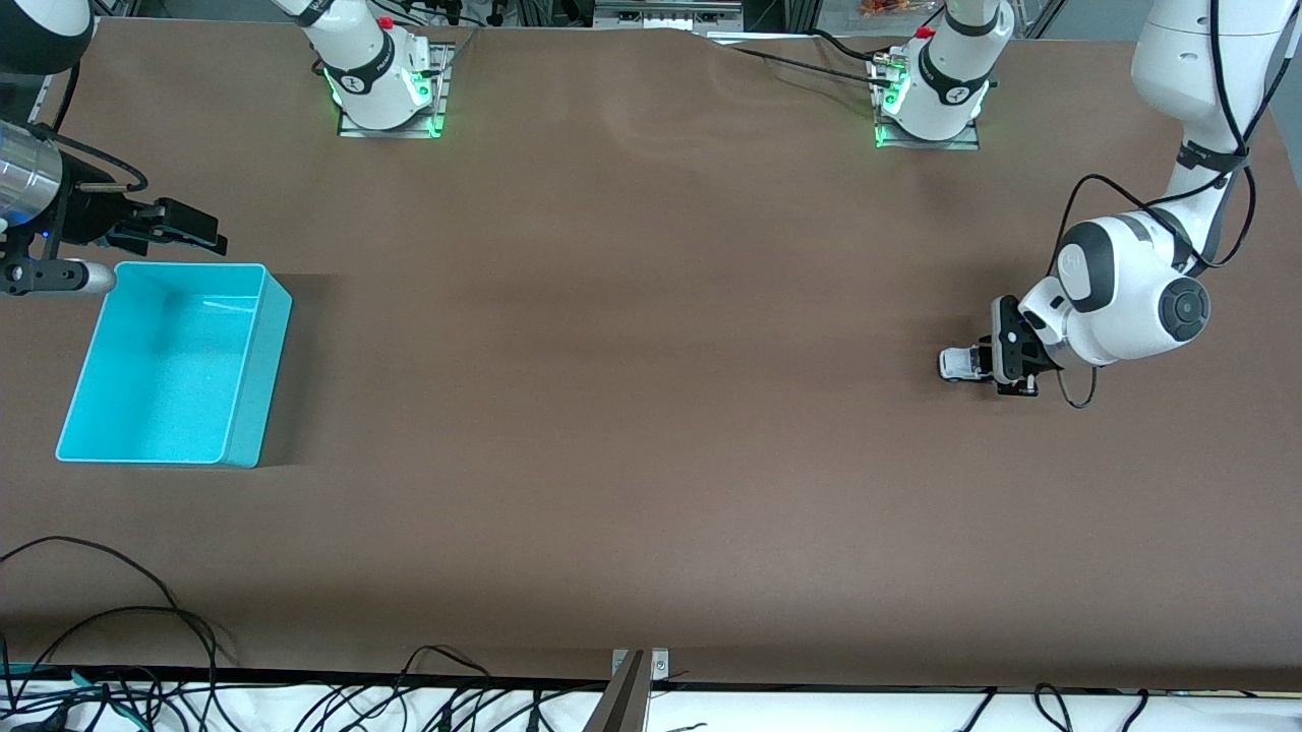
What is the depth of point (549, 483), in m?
1.04
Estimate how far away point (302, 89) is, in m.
1.28
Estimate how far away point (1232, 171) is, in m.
0.74
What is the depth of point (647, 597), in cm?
98.9
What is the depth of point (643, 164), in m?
1.21
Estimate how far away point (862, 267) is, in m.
1.16
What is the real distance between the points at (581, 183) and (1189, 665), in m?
1.22
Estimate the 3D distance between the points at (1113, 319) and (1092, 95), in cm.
75.6
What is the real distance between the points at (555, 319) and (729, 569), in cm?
49.7
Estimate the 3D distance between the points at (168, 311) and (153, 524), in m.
0.36
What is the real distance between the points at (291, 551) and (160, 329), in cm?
46.1
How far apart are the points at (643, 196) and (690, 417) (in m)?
0.42
